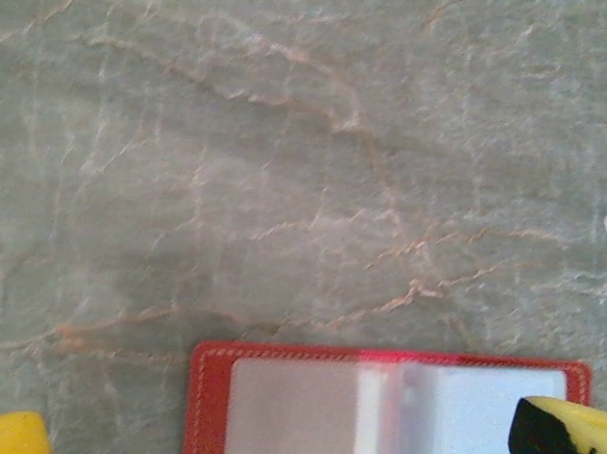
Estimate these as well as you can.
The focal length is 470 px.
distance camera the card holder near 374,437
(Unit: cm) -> 16.9
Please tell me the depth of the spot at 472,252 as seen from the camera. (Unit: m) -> 0.190
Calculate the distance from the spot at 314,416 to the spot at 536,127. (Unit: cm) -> 14.8
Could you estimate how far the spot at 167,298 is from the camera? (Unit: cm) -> 15.6
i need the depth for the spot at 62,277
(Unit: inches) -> 5.8
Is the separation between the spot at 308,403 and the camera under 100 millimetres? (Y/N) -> N
